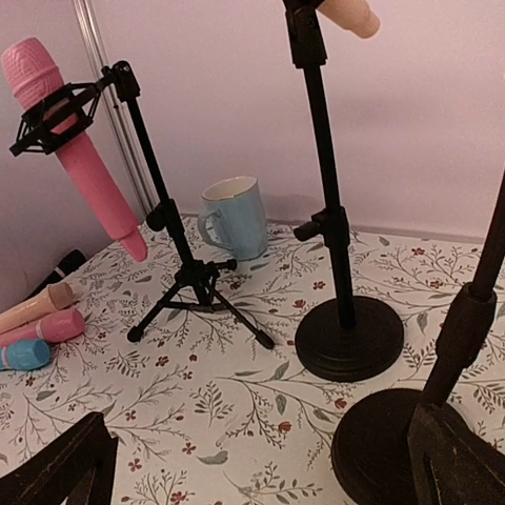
Which horizontal direction does the blue mug take toward the pink microphone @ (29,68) in this image, right or left? left
Is the pink microphone a place that the blue mug reaches by moving closer to the camera or farther from the camera? closer
In the image, is the blue mug down or up with respect to the pink microphone? down
